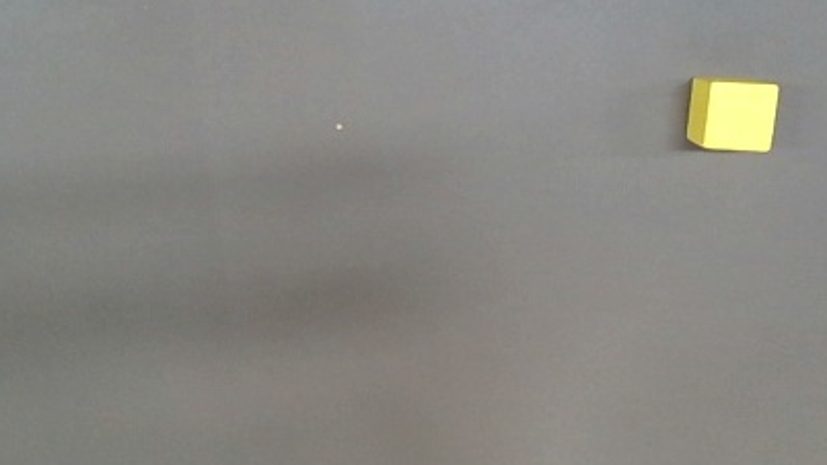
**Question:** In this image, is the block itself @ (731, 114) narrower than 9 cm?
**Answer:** Yes.

